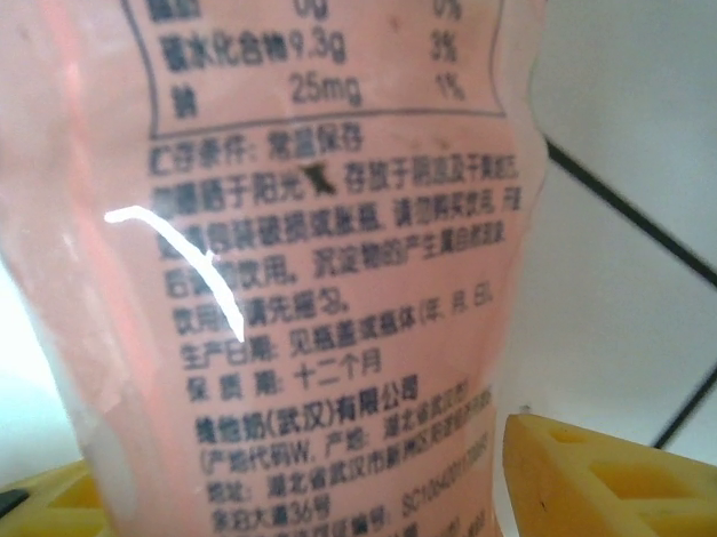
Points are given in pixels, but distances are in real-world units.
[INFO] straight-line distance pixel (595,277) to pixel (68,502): 5 inches
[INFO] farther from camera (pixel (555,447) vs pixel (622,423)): Pixel (622,423)
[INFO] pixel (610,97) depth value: 5 inches
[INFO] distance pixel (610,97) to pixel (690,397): 3 inches
